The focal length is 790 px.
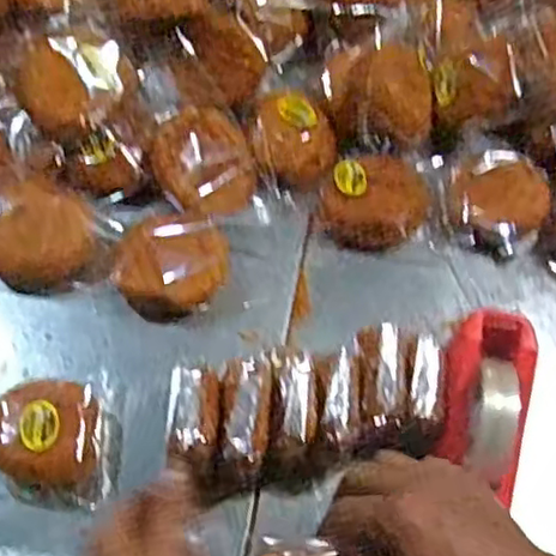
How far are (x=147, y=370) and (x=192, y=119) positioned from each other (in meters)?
0.253

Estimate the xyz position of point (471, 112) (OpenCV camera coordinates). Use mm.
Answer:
(194, -166, 800)

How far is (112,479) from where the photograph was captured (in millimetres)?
667

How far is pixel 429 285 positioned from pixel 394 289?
0.034 m

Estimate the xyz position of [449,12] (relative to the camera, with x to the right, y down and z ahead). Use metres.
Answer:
(0.187, -0.287, 0.872)

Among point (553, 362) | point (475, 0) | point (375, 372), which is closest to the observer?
point (375, 372)

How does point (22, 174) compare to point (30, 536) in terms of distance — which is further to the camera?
point (22, 174)

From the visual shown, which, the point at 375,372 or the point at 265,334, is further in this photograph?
the point at 265,334

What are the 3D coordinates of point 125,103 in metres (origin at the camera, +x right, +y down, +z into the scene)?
(-0.148, -0.168, 0.777)

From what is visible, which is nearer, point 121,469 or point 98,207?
point 121,469

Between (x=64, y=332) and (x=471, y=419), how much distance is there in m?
0.376

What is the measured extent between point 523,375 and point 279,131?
14.09 inches

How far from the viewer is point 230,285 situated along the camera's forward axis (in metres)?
0.763

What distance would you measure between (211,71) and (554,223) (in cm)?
37.0

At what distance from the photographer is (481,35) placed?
0.838 m

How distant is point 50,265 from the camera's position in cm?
74.8

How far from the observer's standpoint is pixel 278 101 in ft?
2.691

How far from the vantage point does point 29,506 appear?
25.52 inches

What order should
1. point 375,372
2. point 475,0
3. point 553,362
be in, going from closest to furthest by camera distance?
point 375,372, point 553,362, point 475,0

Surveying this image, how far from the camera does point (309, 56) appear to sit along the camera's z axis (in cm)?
83.7

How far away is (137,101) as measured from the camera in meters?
0.780

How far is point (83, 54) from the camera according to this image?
0.767 meters

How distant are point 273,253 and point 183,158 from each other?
0.128 m
